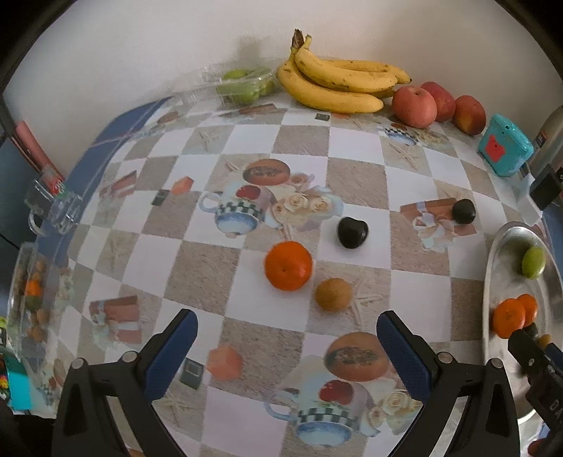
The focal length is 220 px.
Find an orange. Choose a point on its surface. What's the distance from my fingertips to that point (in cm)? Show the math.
Where the fingertips would meet: at (284, 303), depth ≈ 13.1 cm
Orange: at (288, 264), depth ≈ 15.1 cm
Forward = object depth - fingertip depth = 15.1 - 13.1 = 2.0 cm
Right of the fingertips ≈ 0.2 cm
Down from the fingertips ≈ -2.3 cm
Total distance = √(forward² + right² + down²) = √(2.0² + 0.2² + (-2.3)²) = 3.1 cm
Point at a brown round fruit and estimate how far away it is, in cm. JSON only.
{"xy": [333, 294], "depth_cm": 14.8}
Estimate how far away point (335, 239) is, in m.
0.188
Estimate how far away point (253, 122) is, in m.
0.271
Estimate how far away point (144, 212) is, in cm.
22.5
